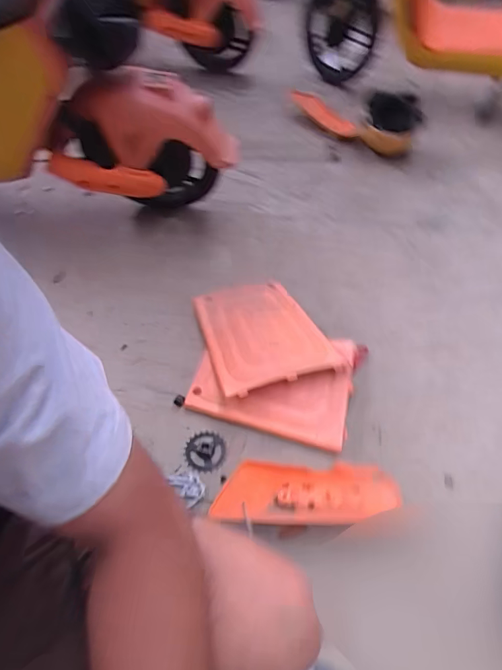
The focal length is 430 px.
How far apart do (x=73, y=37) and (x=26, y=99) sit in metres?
0.176

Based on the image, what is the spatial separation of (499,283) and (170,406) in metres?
0.940

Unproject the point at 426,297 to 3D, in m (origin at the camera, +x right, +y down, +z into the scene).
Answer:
(0.483, -0.105, 1.184)

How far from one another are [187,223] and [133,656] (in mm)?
1171

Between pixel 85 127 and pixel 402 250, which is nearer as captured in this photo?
pixel 85 127

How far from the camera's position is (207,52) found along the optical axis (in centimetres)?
169.7

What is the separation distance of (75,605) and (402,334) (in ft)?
3.250

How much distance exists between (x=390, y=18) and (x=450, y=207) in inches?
38.18

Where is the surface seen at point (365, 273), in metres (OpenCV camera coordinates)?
(0.331, -0.179, 1.244)

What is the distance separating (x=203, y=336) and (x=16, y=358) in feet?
2.652

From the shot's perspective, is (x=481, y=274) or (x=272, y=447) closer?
(x=272, y=447)

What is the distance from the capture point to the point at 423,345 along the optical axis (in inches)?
44.59

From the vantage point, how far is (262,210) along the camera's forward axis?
4.436ft

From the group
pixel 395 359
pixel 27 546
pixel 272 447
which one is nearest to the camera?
pixel 27 546

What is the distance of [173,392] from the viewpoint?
0.950m

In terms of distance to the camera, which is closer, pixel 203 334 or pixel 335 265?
pixel 203 334

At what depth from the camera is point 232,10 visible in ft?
4.963

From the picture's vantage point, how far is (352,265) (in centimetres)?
124.9

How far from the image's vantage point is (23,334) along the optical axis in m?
0.223

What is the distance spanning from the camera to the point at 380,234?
1347 millimetres

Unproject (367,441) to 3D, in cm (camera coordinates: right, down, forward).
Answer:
(25.9, 23.7, 95.6)

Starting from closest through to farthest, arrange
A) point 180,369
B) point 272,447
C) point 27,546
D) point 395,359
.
point 27,546 → point 272,447 → point 180,369 → point 395,359

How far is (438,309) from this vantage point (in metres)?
1.165
